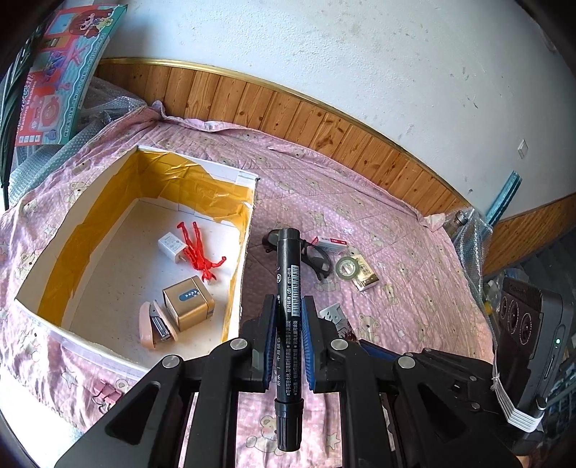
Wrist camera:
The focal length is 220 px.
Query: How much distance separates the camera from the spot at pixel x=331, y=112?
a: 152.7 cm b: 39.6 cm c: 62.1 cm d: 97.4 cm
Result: c
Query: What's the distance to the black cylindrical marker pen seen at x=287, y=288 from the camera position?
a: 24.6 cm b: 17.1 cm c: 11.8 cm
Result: c
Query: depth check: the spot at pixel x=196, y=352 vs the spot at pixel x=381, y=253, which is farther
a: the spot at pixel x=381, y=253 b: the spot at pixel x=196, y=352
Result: a
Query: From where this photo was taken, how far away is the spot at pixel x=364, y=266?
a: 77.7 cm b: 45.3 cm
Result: b
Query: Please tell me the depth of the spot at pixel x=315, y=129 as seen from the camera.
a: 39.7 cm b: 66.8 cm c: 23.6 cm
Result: b
